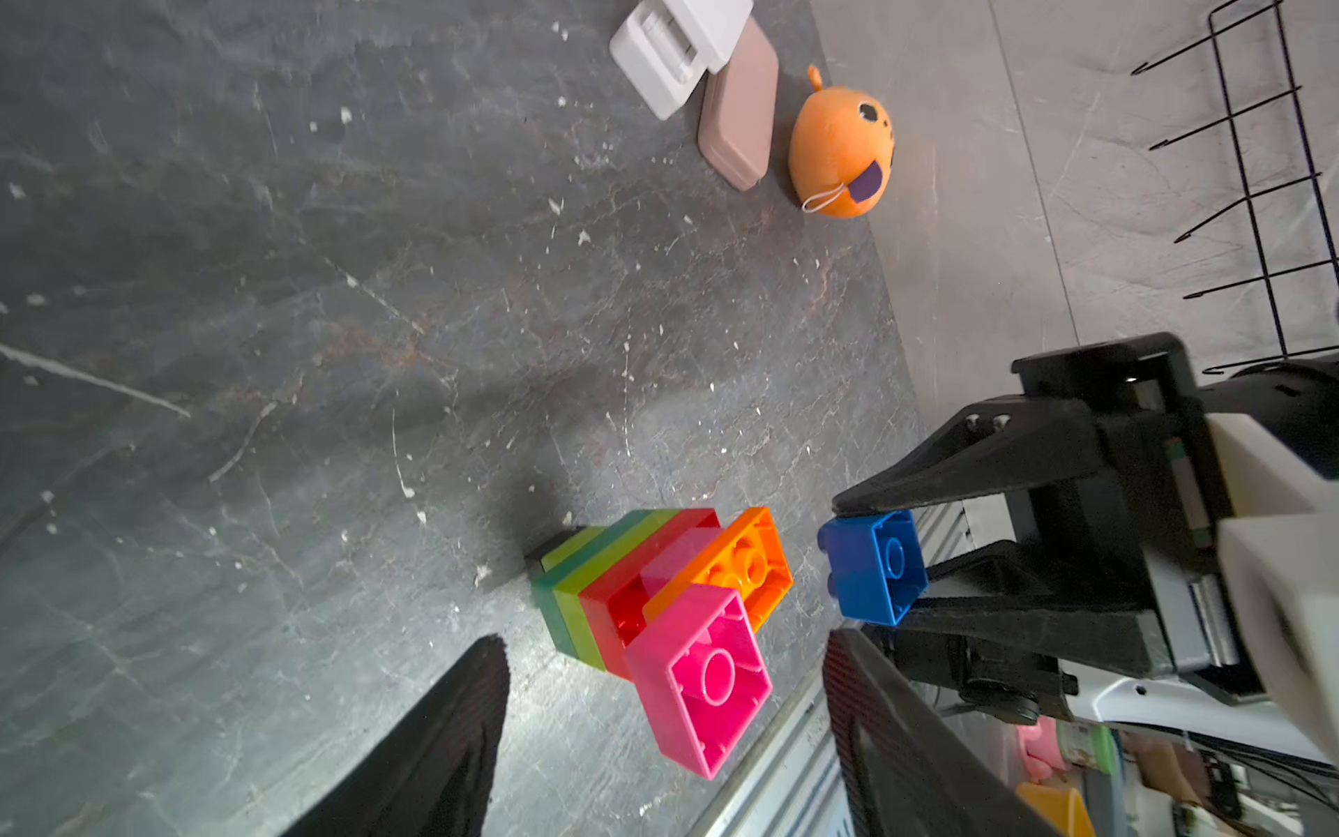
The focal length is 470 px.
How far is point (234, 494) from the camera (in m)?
0.176
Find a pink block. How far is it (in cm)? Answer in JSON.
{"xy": [694, 660], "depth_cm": 12.1}
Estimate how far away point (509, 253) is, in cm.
26.9
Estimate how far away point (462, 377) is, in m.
0.239
